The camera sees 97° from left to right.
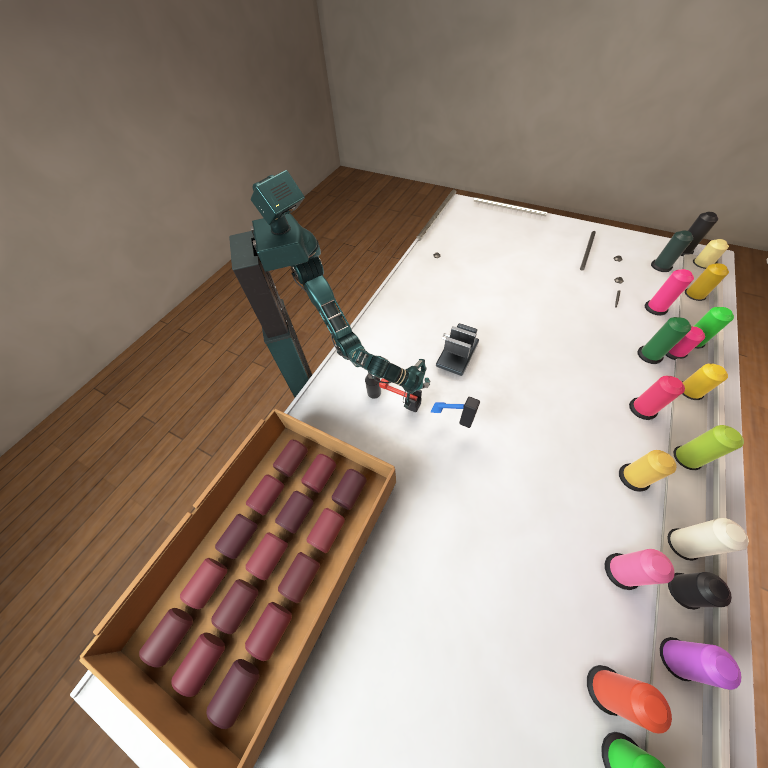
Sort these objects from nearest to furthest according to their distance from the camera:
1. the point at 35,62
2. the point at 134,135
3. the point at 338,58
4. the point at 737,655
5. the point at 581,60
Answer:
the point at 737,655
the point at 35,62
the point at 134,135
the point at 581,60
the point at 338,58

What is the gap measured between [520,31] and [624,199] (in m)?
1.737

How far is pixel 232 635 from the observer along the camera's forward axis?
109.2cm

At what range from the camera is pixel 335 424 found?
1.505 meters

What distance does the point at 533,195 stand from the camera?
365.6 cm

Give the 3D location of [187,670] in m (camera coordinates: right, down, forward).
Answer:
(-0.573, 0.835, 0.979)

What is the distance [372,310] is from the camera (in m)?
1.888

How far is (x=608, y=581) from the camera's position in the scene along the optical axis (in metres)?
1.127

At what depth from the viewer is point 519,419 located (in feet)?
4.827

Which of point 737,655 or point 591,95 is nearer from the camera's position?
point 737,655

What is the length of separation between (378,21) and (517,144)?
5.659ft

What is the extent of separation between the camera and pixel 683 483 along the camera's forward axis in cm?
127.6

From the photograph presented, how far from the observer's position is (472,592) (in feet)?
3.705

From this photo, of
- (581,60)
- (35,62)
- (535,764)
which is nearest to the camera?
(535,764)

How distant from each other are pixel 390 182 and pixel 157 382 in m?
3.448

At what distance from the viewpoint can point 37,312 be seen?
2.237m

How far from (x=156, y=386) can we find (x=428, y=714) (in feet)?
8.769

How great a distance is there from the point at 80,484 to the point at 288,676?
2.159 meters

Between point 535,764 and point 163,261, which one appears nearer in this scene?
point 535,764

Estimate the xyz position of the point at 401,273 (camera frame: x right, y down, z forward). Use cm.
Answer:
(10.7, -67.4, 204.9)

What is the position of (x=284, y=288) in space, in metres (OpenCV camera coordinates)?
(-0.937, -0.899, 3.163)

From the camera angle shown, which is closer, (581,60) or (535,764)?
(535,764)

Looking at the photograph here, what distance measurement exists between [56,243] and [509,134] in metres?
3.903
